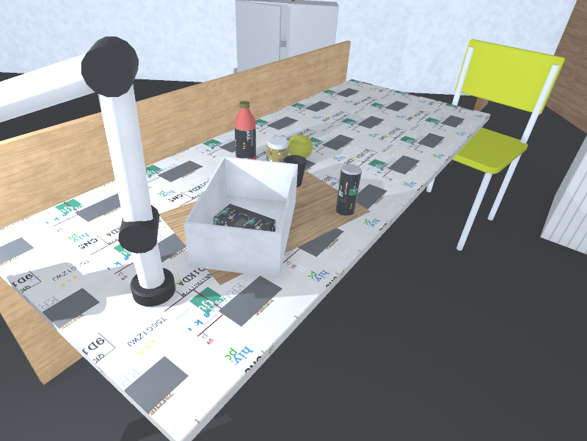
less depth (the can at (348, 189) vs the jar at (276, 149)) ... can
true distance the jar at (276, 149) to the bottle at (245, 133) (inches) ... 5
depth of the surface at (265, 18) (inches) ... 83
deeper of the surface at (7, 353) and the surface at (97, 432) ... surface at (7, 353)
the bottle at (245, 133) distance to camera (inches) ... 47
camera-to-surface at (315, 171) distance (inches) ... 49
